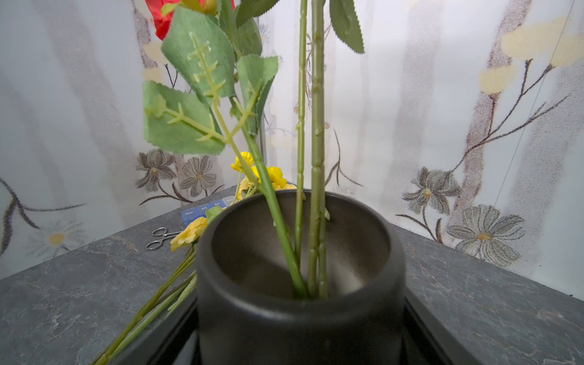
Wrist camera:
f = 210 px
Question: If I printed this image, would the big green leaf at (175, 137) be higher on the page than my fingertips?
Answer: Yes.

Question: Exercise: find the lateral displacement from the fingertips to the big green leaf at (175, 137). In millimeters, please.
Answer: Maybe 53 mm to the left.

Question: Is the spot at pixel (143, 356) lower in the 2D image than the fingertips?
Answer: Yes.

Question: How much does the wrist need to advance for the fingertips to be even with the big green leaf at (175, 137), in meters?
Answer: Approx. 0.024 m.

